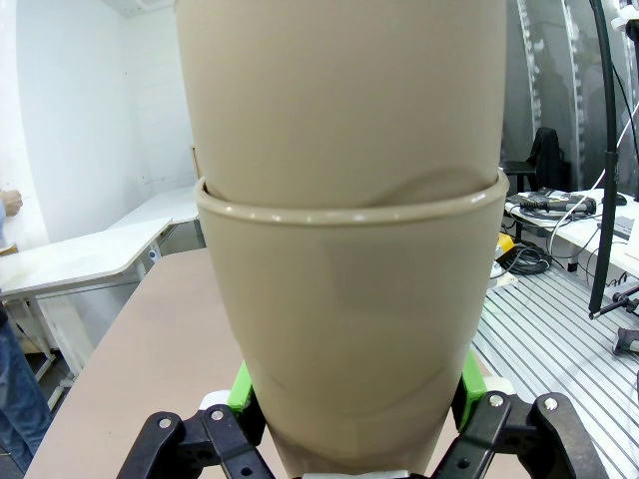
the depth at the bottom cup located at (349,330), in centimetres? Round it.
7 cm
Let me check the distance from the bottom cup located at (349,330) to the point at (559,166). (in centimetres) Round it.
297 cm
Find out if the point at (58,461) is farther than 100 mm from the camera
yes
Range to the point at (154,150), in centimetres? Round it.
309 cm
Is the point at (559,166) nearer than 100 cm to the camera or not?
no
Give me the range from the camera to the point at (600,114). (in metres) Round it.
2.16 m
